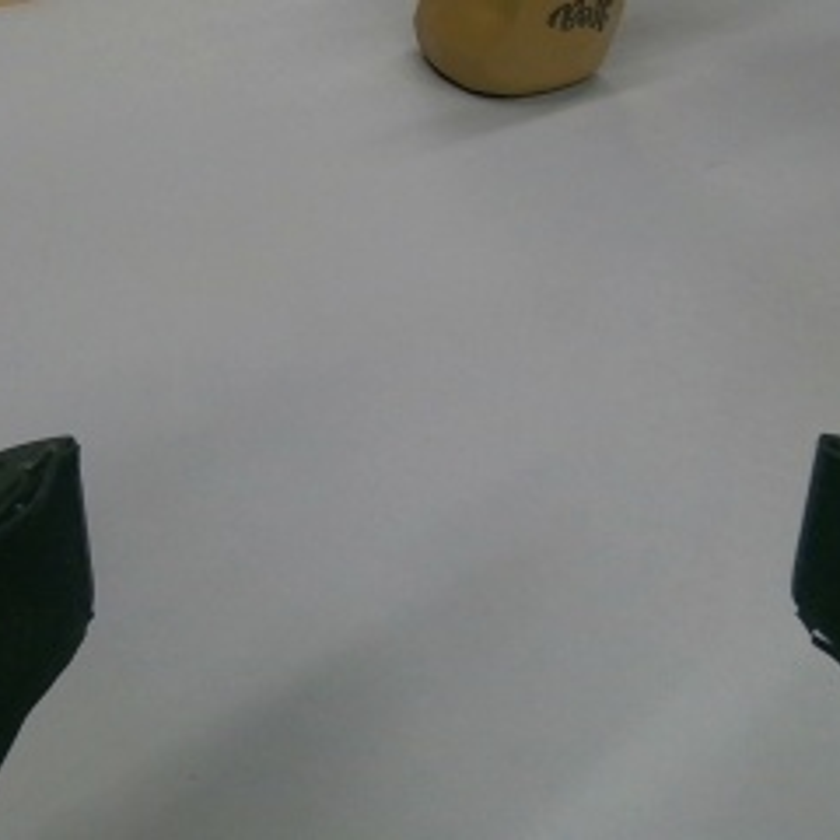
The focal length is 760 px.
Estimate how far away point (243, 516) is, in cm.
16.7
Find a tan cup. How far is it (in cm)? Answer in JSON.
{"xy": [512, 47], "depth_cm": 29.4}
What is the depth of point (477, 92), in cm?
31.4
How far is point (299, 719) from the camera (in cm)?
13.8
